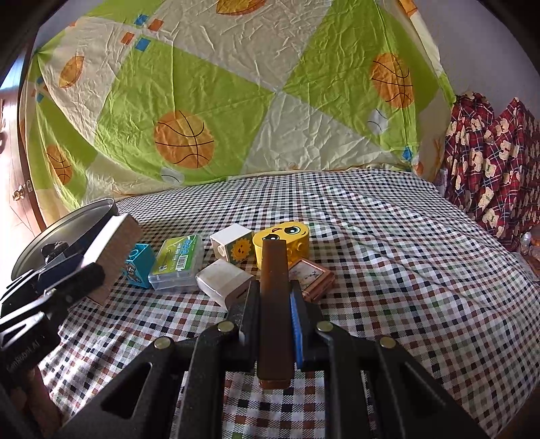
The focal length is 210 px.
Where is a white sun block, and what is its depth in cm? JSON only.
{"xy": [233, 246], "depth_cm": 21.4}
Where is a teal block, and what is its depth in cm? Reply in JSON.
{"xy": [140, 263], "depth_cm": 18.3}
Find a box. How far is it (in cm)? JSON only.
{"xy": [111, 249], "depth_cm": 12.5}
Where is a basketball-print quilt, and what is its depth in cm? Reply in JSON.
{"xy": [236, 101], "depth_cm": 39.9}
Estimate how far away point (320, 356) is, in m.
0.066
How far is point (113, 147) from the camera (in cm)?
41.8
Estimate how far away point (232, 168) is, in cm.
49.2
